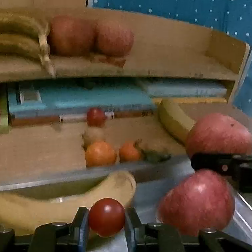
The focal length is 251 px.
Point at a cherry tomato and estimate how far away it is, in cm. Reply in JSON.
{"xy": [106, 216], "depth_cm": 14.3}
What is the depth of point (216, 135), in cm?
20.6
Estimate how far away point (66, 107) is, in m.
0.317
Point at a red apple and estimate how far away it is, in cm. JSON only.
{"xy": [199, 201], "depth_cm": 15.9}
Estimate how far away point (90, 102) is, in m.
0.334
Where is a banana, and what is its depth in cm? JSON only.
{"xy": [44, 206], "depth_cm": 17.9}
